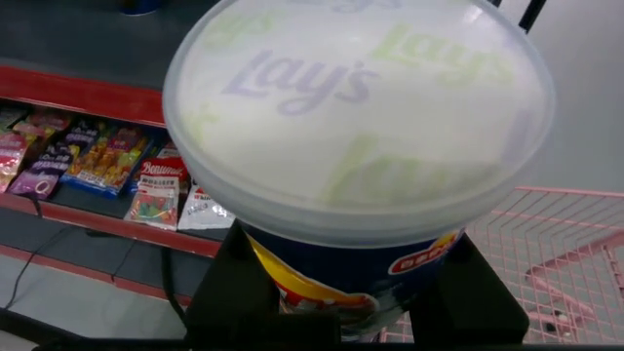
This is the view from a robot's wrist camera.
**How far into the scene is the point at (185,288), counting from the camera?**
1.044 m

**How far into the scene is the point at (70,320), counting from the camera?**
1.067 m

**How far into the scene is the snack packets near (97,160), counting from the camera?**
0.784 m

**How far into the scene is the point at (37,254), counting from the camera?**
1.121 m

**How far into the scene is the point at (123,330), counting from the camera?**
1.048 m

